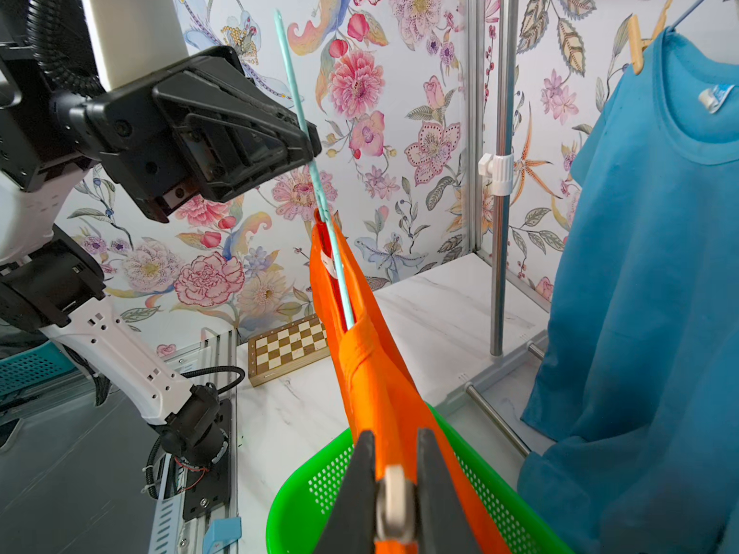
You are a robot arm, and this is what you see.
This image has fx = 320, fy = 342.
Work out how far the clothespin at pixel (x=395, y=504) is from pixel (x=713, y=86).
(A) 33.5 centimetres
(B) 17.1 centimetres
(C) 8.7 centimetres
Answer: (A) 33.5 centimetres
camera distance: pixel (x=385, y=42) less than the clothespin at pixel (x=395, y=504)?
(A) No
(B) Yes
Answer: (A) No
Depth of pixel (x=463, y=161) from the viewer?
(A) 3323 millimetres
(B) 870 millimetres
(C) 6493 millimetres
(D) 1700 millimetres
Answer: (B) 870 millimetres
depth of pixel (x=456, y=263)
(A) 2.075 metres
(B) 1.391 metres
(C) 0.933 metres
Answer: (C) 0.933 metres
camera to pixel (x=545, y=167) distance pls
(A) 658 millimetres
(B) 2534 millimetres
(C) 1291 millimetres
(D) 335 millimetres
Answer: (A) 658 millimetres
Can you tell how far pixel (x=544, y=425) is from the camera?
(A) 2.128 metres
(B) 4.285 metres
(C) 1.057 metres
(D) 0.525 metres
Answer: (D) 0.525 metres
